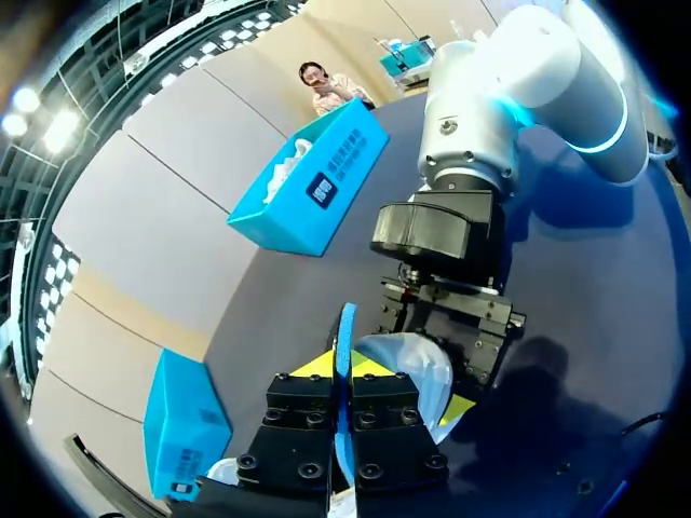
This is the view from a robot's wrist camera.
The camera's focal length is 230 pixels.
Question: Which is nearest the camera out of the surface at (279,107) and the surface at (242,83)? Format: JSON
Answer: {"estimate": "surface at (242,83)"}

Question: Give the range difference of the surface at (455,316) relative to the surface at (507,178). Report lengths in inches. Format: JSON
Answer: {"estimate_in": 3.3}

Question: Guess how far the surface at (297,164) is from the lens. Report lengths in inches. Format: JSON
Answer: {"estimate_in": 14.5}

